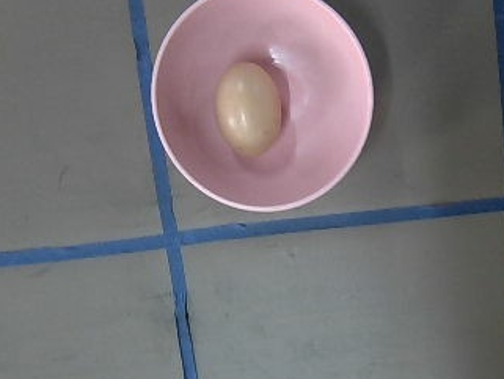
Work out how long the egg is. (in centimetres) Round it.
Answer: The overall length of the egg works out to 6 cm.
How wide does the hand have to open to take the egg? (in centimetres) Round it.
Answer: The span of the egg from edge to edge is 4 cm.
